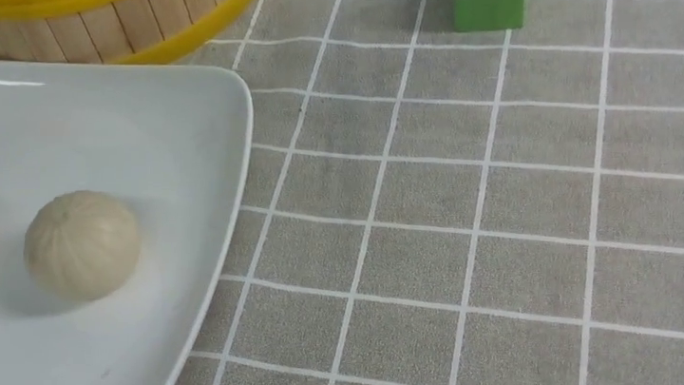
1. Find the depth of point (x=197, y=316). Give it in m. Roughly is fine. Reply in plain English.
Point (x=197, y=316) sits 0.36 m from the camera.
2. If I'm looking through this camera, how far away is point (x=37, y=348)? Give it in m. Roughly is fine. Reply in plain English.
Point (x=37, y=348) sits 0.38 m from the camera.
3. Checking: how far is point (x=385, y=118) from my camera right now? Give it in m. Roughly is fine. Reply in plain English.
Along the camera's viewing axis, point (x=385, y=118) is 0.44 m out.
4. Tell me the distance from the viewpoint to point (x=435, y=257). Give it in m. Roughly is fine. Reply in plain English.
From the lens, point (x=435, y=257) is about 0.39 m away.
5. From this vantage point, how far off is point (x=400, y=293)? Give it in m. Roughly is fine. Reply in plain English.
From where the picture was taken, point (x=400, y=293) is about 0.38 m away.
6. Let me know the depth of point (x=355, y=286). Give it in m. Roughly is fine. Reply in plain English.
The distance between the lens and point (x=355, y=286) is 0.38 m.
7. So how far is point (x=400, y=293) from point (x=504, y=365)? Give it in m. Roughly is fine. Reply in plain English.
Measured point to point, point (x=400, y=293) and point (x=504, y=365) are 0.05 m apart.
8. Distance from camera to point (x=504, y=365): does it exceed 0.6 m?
No
